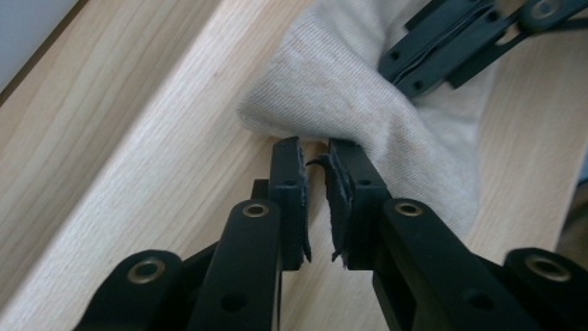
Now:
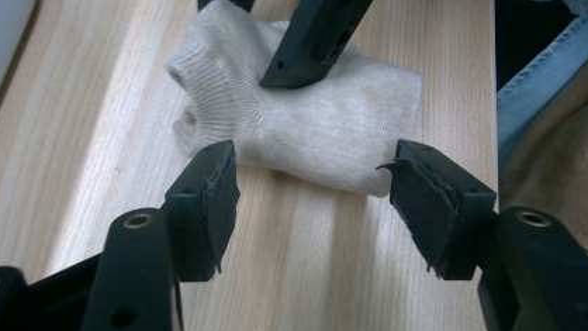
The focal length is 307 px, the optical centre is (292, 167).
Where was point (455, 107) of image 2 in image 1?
[548, 142]
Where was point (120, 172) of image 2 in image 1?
[218, 78]
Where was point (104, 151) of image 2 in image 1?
[208, 52]
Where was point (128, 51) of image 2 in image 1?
out of view
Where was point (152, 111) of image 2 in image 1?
[266, 32]
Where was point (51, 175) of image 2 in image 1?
[149, 54]
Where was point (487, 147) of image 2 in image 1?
[564, 190]
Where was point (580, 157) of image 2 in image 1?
out of view
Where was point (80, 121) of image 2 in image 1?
[193, 13]
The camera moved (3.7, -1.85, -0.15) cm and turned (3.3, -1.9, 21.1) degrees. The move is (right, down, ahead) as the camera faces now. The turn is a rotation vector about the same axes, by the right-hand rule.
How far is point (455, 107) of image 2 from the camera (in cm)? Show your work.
In image 1: (548, 142)
Lens distortion: small
Corrected for the turn = (548, 142) rotated by (-3.3, 1.9, -21.1) degrees = (539, 65)
Disparity in x = 539 - 455 = 84 px
Pixels from centre = 539 - 292 = 247 px
Depth = (focal length × move right - pixels from centre × move ahead) / disparity = (307 × 3.7 - 247 × (-0.15)) / 84 = (1135.9 - (-37.05)) / 84 = 1172.95 / 84 = 14.0 cm
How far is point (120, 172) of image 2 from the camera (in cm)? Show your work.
In image 1: (218, 78)
Lens distortion: small
Corrected for the turn = (218, 78) rotated by (-3.3, 1.9, -21.1) degrees = (206, 127)
Disparity in x = 206 - 120 = 86 px
Pixels from centre = 206 - 292 = -86 px
Depth = (focal length × move right - pixels from centre × move ahead) / disparity = (307 × 3.7 - (-86) × (-0.15)) / 86 = (1135.9 - 12.9) / 86 = 1123 / 86 = 13.1 cm
